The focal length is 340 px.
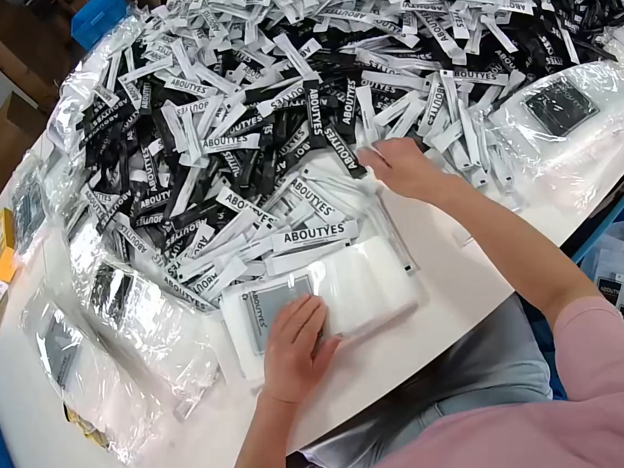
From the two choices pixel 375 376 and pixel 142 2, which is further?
pixel 142 2

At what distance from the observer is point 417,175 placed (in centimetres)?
38.2

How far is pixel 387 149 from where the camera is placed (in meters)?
0.410

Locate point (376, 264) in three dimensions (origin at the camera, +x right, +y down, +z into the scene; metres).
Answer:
(0.081, 0.038, 0.420)

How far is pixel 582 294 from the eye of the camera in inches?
10.33

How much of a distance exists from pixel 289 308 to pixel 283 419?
0.140m

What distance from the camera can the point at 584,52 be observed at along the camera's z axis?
38.7cm

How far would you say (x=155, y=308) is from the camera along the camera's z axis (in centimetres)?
46.1

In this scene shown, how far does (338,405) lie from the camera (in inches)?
15.84

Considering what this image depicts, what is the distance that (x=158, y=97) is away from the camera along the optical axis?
23.02 inches

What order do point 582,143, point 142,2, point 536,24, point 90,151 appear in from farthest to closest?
point 142,2
point 90,151
point 536,24
point 582,143

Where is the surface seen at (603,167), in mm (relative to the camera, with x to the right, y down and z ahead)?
(440, -106, 366)

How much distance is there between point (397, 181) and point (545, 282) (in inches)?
8.36

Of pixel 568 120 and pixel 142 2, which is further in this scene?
pixel 142 2

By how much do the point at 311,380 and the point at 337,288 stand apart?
4.73 inches

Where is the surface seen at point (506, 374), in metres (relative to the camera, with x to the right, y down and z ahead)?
(0.314, 0.235, 0.454)

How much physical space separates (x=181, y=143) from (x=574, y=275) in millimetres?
612

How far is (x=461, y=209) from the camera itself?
0.361 metres

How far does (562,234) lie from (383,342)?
30.1 cm

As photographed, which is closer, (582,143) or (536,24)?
(582,143)

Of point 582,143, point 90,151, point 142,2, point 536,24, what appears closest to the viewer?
point 582,143

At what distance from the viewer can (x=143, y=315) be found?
46.2 cm

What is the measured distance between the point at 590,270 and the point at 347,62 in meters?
0.697
